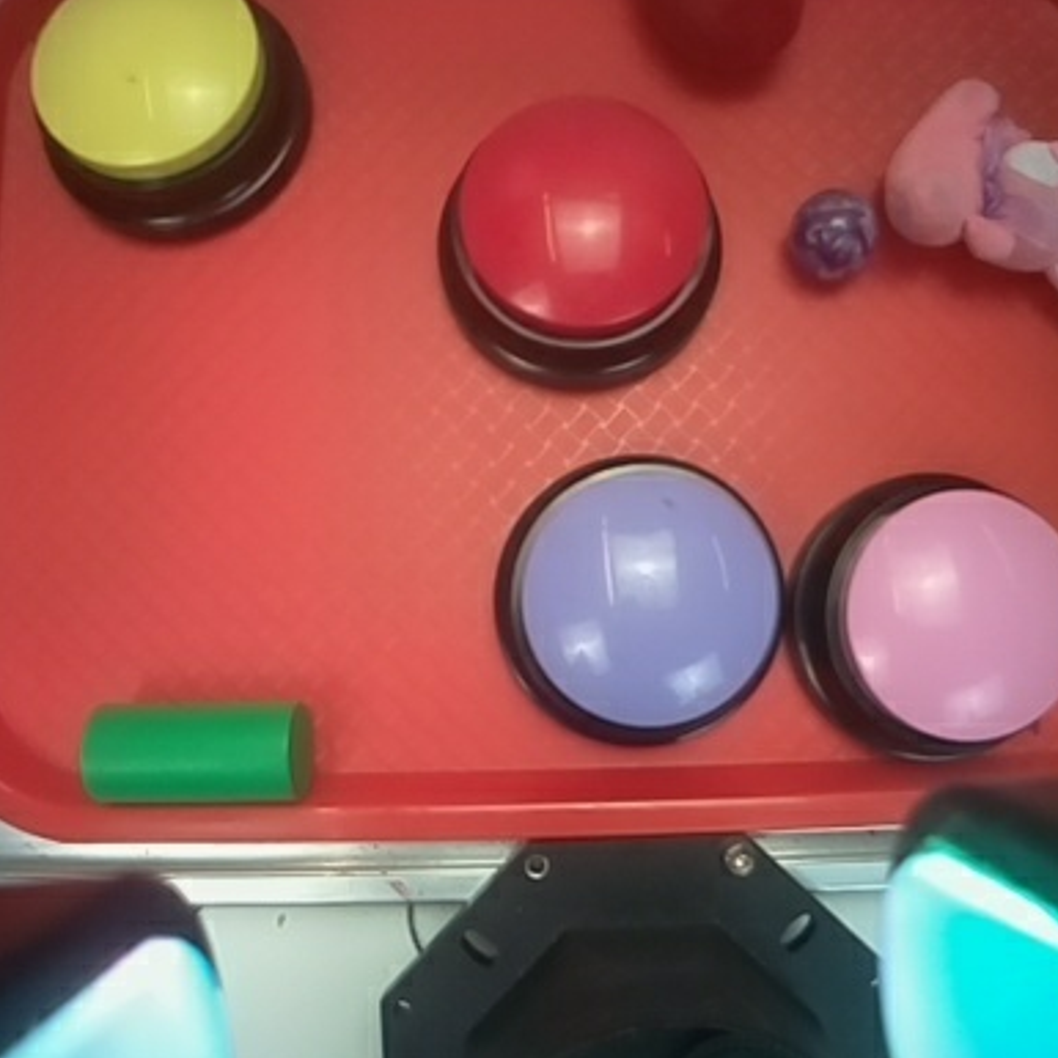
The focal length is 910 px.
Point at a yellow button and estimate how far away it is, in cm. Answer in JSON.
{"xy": [144, 61], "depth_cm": 26.3}
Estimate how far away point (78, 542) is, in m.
0.281
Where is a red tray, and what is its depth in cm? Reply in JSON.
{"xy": [278, 479], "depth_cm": 28.6}
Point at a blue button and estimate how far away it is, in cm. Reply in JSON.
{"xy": [641, 597], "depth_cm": 24.7}
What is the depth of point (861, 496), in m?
0.277
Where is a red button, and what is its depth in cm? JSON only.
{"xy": [578, 218], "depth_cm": 25.1}
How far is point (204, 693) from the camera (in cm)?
28.0
